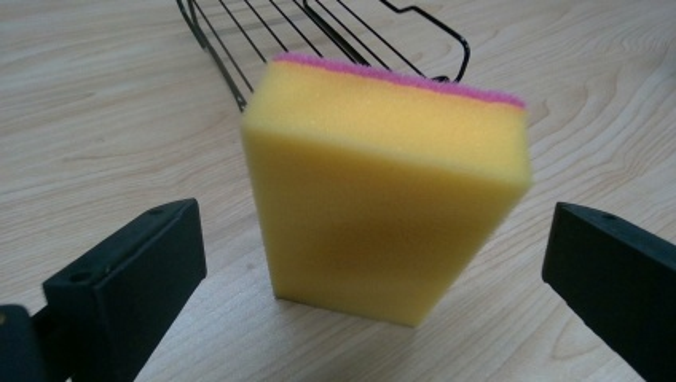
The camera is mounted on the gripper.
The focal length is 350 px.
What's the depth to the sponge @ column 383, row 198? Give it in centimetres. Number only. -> 9.1
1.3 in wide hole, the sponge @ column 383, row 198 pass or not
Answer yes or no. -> No
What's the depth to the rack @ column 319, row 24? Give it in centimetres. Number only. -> 31.2
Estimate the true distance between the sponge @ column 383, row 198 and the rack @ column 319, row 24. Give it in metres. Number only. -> 0.270
